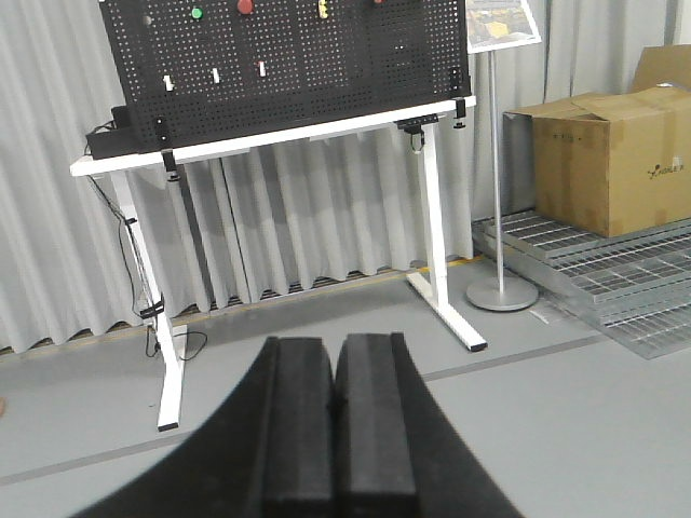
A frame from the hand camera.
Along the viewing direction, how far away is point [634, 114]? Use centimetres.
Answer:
About 191.0 cm.
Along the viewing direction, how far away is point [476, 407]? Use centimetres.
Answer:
About 152.9 cm.
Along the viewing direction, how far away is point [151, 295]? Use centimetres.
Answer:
About 178.5 cm.
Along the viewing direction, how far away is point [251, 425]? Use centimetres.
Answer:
About 8.1 cm.
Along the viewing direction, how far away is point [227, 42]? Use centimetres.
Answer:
About 142.6 cm.
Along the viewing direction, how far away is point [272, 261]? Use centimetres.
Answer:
About 229.6 cm.
